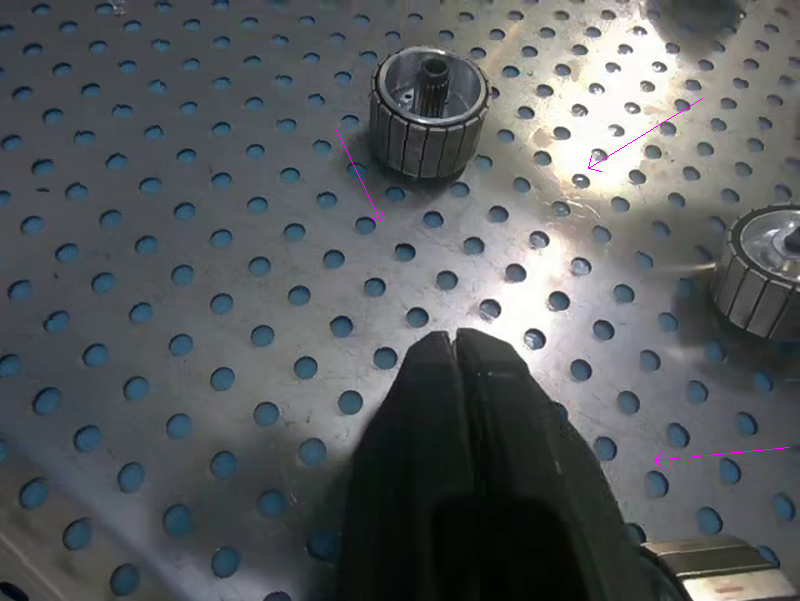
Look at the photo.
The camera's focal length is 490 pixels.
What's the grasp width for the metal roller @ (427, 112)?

1.3 inches

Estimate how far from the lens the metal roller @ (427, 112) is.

5.8 inches

